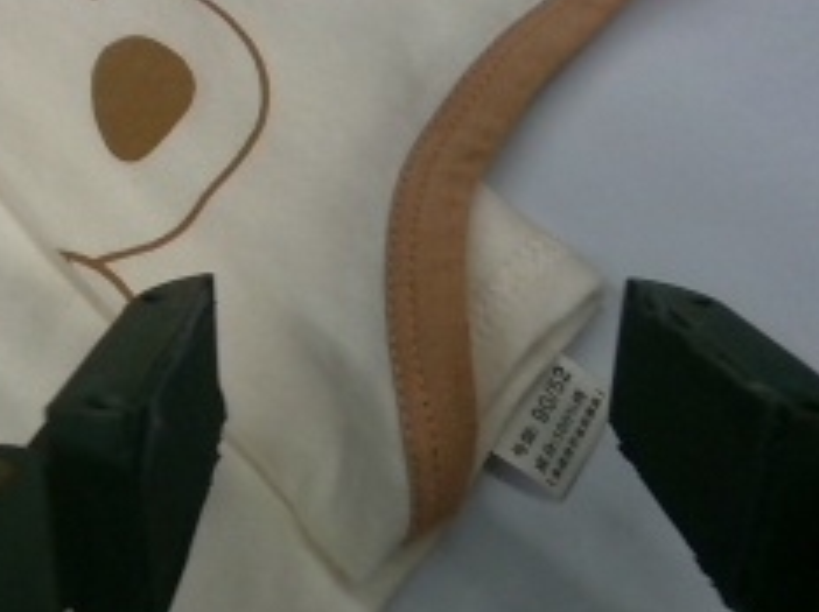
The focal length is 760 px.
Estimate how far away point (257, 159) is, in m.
0.142
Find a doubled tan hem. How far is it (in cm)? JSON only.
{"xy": [460, 141], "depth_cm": 13.0}
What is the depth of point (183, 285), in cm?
9.4
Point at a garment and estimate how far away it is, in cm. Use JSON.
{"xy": [197, 71], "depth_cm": 15.0}
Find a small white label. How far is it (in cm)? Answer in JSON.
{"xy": [558, 428], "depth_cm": 12.1}
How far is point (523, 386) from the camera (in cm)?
12.2
